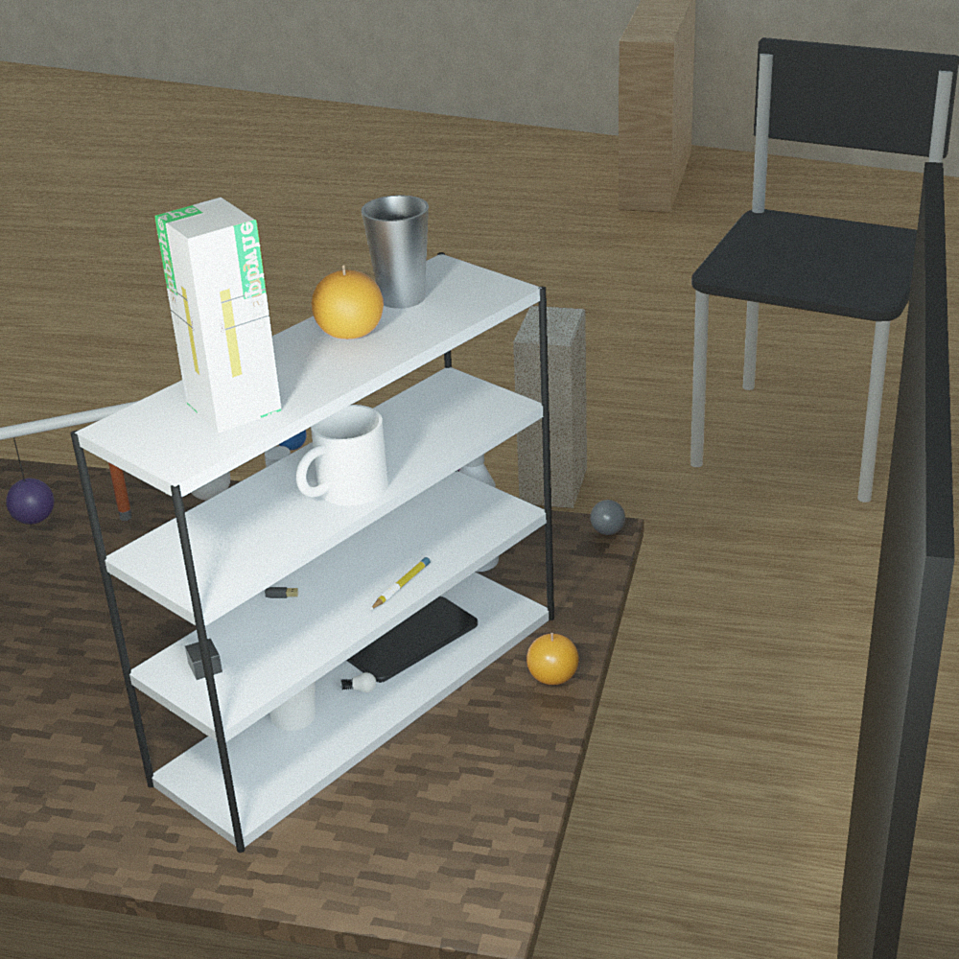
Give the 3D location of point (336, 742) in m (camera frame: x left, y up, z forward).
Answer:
(0.159, -0.292, 1.710)

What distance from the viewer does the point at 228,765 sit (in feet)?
5.025

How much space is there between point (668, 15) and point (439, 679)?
3.310m

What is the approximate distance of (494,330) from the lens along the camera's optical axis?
4075 mm

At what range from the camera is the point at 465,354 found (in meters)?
3.968

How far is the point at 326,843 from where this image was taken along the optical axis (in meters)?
1.600

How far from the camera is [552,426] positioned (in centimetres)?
323.7

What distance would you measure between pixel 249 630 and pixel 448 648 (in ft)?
0.935

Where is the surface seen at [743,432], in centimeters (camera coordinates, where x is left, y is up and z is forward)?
(-61.4, 11.0, 357.9)

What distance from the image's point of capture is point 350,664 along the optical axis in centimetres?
182.5

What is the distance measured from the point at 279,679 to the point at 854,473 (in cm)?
211.3

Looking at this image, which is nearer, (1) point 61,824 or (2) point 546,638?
(1) point 61,824

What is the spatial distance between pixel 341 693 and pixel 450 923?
0.359 m

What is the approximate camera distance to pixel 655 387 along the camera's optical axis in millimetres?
3774

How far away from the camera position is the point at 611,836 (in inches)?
99.26

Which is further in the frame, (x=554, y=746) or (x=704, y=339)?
(x=704, y=339)
